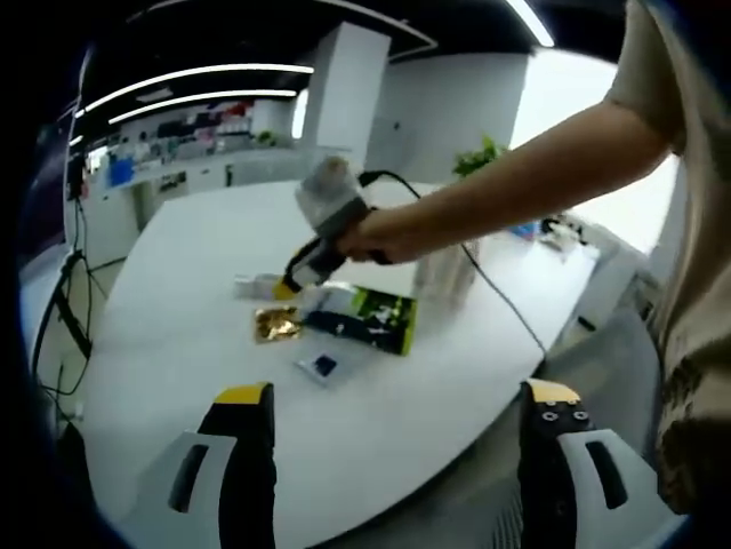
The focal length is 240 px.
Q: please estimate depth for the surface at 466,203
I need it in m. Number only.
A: 0.193
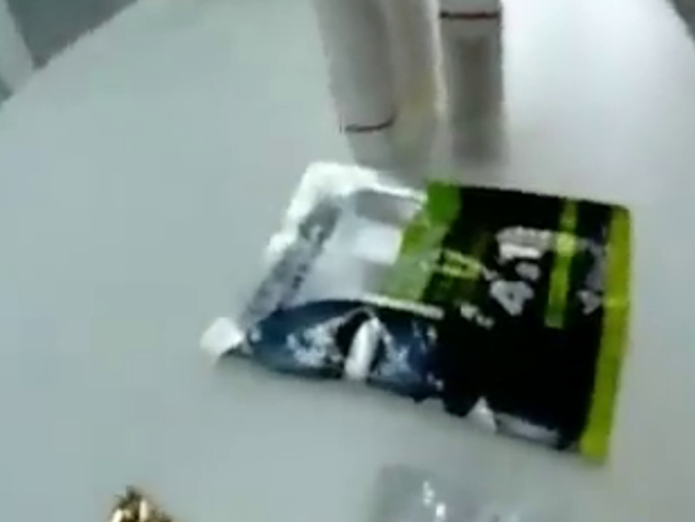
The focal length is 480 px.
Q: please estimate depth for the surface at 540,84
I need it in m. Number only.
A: 0.294
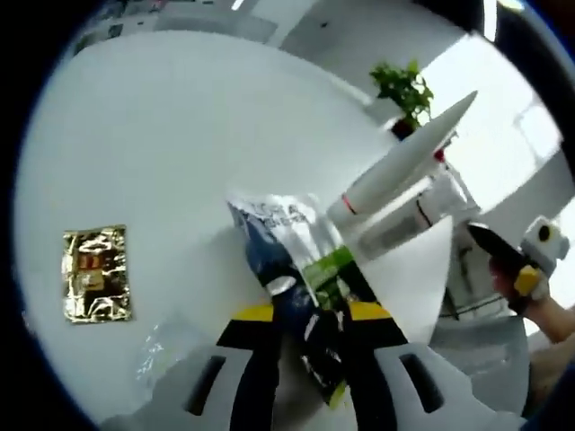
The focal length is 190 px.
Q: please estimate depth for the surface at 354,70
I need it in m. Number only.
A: 1.834
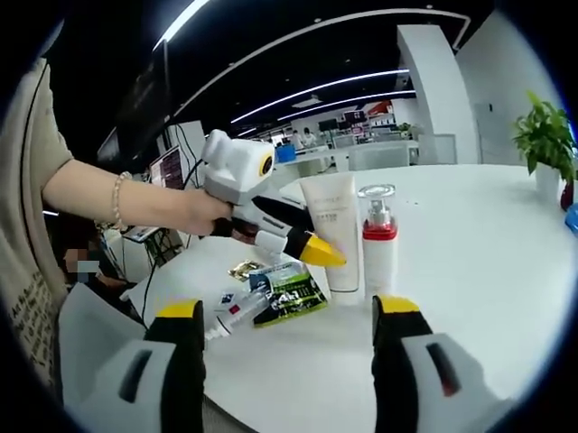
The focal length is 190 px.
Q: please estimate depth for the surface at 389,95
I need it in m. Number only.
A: 4.257
